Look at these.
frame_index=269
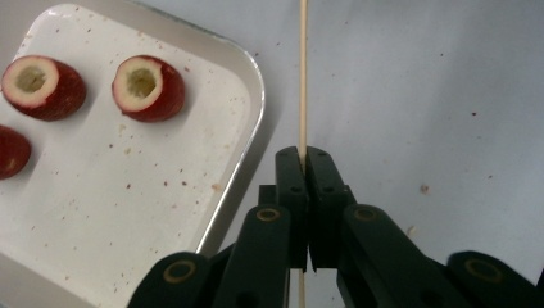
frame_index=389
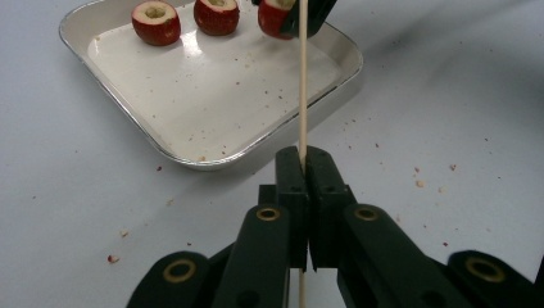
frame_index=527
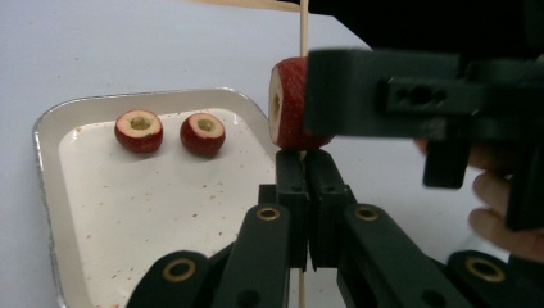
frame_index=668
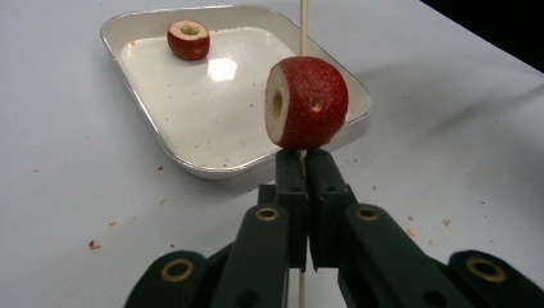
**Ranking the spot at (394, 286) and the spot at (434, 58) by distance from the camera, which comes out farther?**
The spot at (434, 58) is the farther one.

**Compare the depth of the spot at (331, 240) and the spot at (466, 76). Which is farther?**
the spot at (466, 76)

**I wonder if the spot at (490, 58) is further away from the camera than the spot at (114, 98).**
yes

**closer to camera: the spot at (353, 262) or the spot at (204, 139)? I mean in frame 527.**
That's the spot at (353, 262).

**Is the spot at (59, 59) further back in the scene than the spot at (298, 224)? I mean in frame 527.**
yes

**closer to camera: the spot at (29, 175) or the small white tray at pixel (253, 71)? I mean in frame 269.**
The small white tray at pixel (253, 71) is the nearer one.

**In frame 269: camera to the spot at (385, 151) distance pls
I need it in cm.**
Depth: 13.3 centimetres.

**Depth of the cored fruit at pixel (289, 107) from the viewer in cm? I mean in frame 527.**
I'd estimate 8.6 centimetres.

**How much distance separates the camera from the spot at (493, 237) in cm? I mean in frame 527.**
The camera is 12.7 centimetres from the spot at (493, 237).

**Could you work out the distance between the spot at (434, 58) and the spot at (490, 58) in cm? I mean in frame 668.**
Straight line: 11.1 centimetres.

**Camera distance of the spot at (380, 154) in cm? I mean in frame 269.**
Estimated at 13.3 centimetres.

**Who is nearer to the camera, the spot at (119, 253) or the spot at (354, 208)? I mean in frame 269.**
Going with the spot at (354, 208).

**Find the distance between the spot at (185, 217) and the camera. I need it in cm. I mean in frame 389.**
Maybe 13.1 centimetres.

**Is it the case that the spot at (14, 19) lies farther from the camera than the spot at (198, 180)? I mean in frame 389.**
yes

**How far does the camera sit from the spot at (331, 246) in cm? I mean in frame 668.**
The camera is 7.6 centimetres from the spot at (331, 246).

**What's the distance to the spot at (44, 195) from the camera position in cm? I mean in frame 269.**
Estimated at 14.2 centimetres.

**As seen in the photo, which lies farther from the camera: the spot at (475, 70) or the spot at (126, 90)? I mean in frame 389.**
The spot at (475, 70) is more distant.

